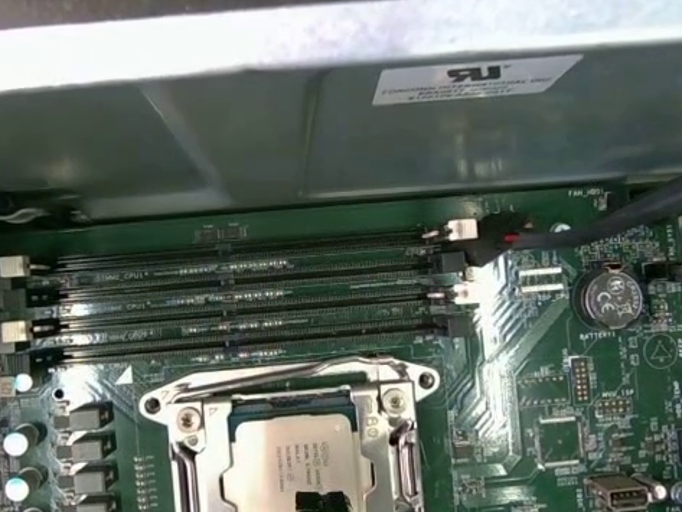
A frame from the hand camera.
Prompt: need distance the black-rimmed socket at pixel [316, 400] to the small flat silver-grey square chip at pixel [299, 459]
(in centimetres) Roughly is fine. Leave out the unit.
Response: 2

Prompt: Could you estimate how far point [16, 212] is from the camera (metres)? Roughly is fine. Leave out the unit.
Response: 0.17

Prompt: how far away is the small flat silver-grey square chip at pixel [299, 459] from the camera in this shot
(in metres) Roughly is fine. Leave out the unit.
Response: 0.18

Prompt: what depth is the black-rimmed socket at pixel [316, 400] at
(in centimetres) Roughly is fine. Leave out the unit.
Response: 19

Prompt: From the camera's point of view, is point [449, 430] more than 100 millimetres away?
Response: yes

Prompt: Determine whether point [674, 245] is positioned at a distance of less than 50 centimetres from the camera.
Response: yes

